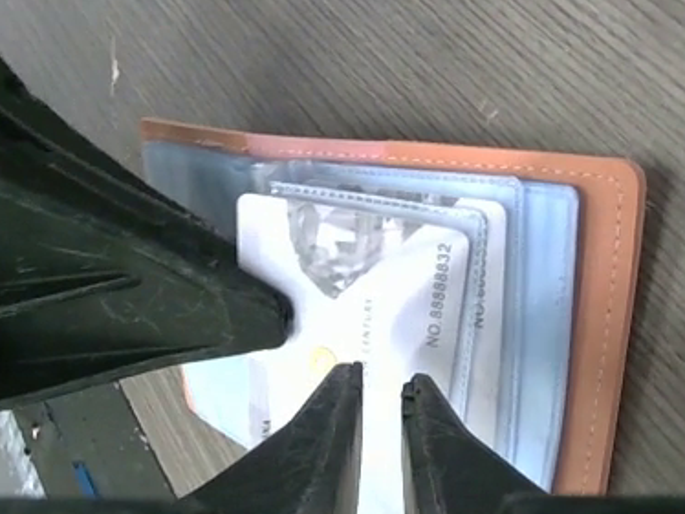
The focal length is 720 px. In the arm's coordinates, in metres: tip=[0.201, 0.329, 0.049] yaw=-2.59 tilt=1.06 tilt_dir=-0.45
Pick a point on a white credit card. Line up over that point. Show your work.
White credit card: at (376, 284)
Spot straight below the gripper: (472, 373)
Offset right in the picture ≈ -0.007 m
Offset up in the picture ≈ 0.022 m
Picture right, in the arm's axes = (cos(yaw), sin(yaw)) = (cos(-2.59), sin(-2.59)) = (-0.852, -0.524)
Picture up, in the arm's axes = (-sin(yaw), cos(yaw)) = (0.524, -0.852)
Move = offset right × picture right + offset up × picture up = -0.007 × (-0.852, -0.524) + 0.022 × (0.524, -0.852) = (0.017, -0.015) m
New position = tip + move = (0.201, 0.329) + (0.017, -0.015) = (0.218, 0.314) m
Length of the move = √(0.017² + (-0.015)²) = 0.023 m
Lined up already (within 0.02 m)? 0.023 ≥ 0.02, so no
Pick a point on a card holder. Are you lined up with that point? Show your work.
Card holder: at (612, 185)
Spot straight below the gripper: (472, 373)
Offset right in the picture ≈ 0.040 m
Offset up in the picture ≈ 0.041 m
Picture right, in the arm's axes = (cos(yaw), sin(yaw)) = (cos(-2.59), sin(-2.59)) = (-0.852, -0.524)
Picture up, in the arm's axes = (-sin(yaw), cos(yaw)) = (0.524, -0.852)
Move = offset right × picture right + offset up × picture up = 0.040 × (-0.852, -0.524) + 0.041 × (0.524, -0.852) = (-0.013, -0.056) m
New position = tip + move = (0.201, 0.329) + (-0.013, -0.056) = (0.188, 0.273) m
Length of the move = √((-0.013)² + (-0.056)²) = 0.057 m
Lined up (within 0.02 m)? 0.057 ≥ 0.02, so no
